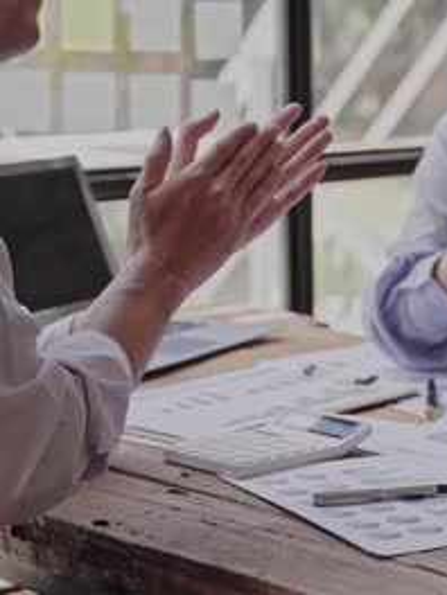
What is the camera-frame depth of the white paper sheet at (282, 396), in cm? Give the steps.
Opposite edges: (126, 433), (397, 384)
Real size across the line of sight ≈ 27.7 cm
Apparent size = √((397 − 126)² + (433 − 384)²) = 275 px
Focal length ≈ 2460 px
Depth = focal length × real size ÷ apparent size = 2460 × 27.7 ÷ 275 = 247.8 cm
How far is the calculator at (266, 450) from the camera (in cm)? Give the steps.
Opposite edges: (173, 464), (364, 423)
Real size across the line of sight ≈ 17.8 cm
Apparent size = √((364 − 173)² + (464 − 423)²) = 195 px
Depth = focal length × real size ÷ apparent size = 2460 × 17.8 ÷ 195 = 224.6 cm
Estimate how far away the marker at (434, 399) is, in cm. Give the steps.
Opposite edges: (432, 377), (432, 420)
Real size across the line of sight ≈ 4.2 cm
Apparent size = 420 − 377 = 43 px
Depth = focal length × real size ÷ apparent size = 2460 × 4.2 ÷ 43 = 240.3 cm
